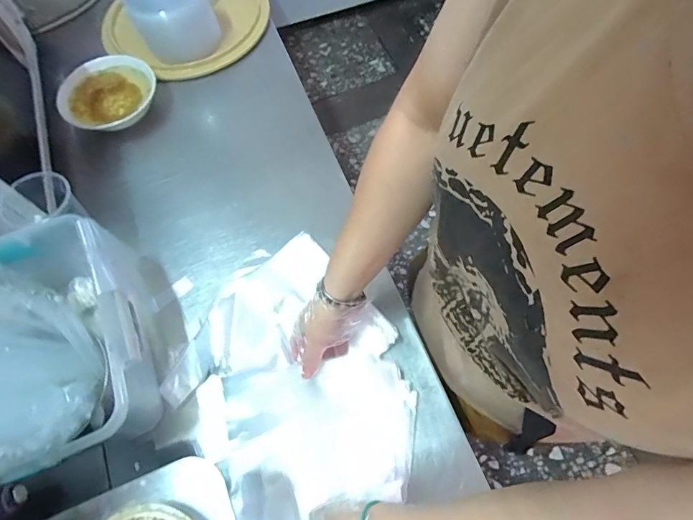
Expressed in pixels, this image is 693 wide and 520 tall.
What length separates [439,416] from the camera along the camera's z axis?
0.544 m

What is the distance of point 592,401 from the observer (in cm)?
21.5

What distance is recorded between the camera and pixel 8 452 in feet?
1.204

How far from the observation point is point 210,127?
770mm

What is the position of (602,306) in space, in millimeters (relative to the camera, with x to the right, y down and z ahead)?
(128, 23, 200)

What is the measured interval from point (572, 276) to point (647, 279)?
0.035 metres

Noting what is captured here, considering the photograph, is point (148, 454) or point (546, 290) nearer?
point (546, 290)

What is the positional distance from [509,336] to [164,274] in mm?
531

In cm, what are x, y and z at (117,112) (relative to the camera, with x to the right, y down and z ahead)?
(-42.1, -27.1, 73.7)

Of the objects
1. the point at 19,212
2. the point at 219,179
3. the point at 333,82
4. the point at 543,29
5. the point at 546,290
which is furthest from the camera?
the point at 333,82

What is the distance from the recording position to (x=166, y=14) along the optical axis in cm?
71.2

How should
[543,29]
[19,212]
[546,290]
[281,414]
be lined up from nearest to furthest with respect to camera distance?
[543,29] < [546,290] < [281,414] < [19,212]

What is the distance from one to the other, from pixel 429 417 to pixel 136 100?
2.479 ft

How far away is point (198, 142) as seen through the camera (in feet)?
2.467

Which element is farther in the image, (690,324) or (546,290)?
(546,290)

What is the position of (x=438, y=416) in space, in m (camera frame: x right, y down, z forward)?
(0.125, 0.213, 0.544)

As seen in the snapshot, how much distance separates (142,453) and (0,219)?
382 millimetres

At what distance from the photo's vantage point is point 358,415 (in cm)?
53.6

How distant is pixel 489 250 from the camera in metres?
0.257

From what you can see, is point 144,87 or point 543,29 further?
point 144,87

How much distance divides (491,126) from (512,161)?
24mm

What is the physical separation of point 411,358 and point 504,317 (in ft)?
1.066

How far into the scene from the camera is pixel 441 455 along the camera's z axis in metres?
0.521
